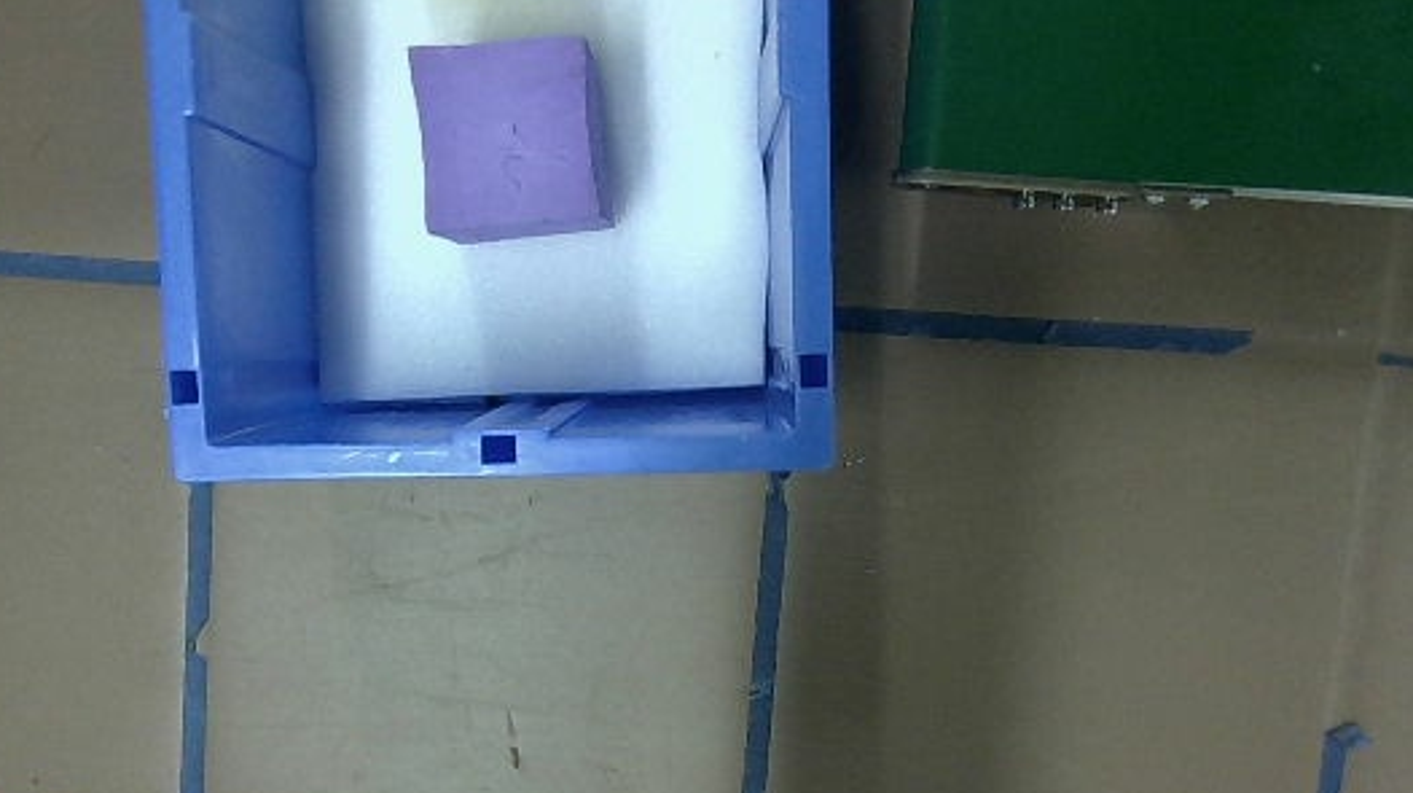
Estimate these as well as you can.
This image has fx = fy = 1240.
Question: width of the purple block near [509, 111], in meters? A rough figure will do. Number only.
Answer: 0.06

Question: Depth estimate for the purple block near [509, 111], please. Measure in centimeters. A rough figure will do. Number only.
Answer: 42

